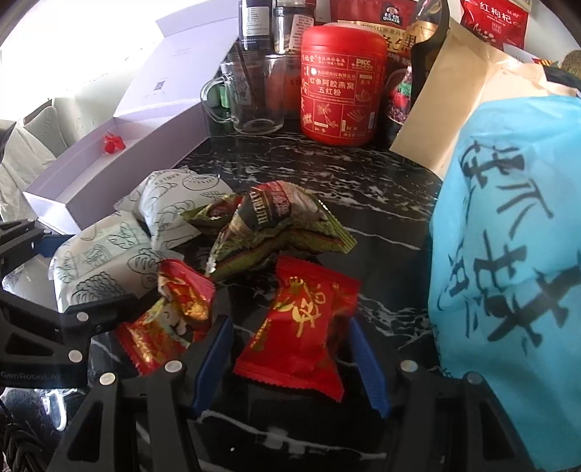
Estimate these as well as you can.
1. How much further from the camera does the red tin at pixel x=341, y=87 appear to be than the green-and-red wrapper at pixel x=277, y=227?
92mm
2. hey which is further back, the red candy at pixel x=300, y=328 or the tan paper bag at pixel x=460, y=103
The tan paper bag
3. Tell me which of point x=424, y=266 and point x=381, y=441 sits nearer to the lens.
Point x=381, y=441
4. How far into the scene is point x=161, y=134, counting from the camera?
222mm
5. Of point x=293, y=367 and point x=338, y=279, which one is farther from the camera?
Point x=338, y=279
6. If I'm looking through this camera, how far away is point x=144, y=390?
58mm
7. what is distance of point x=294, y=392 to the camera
106mm
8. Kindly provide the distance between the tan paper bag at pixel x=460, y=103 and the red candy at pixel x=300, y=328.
279mm
